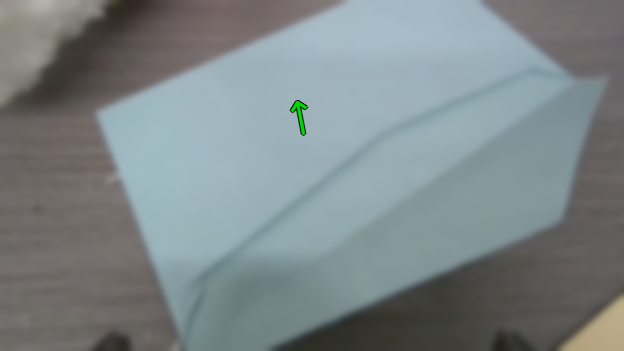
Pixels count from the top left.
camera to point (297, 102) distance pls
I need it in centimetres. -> 18.0
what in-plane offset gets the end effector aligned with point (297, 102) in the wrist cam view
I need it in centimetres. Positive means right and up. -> (-1.2, +2.2)
